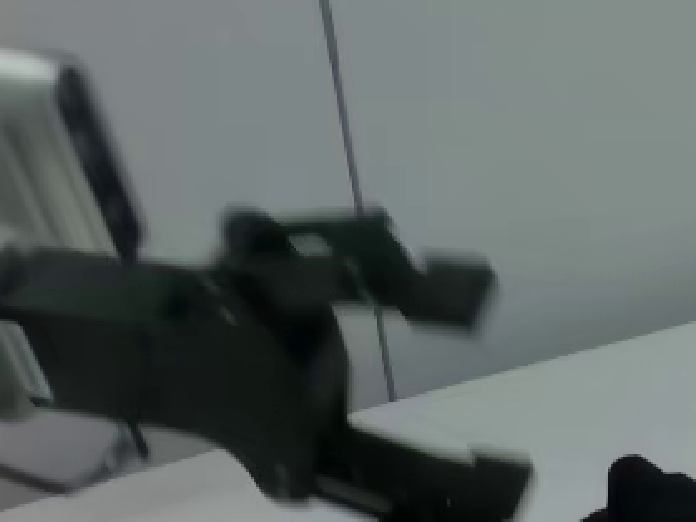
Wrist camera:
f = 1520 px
- sensor-to-spot at pixel (229, 116) distance (mm): 825
- sensor-to-spot at pixel (84, 46) distance (mm): 797
- sensor-to-spot at pixel (111, 121) distance (mm): 806
- sensor-to-spot at pixel (154, 169) distance (mm): 819
- sensor-to-spot at pixel (239, 48) distance (mm): 820
- sensor-to-spot at pixel (141, 166) distance (mm): 816
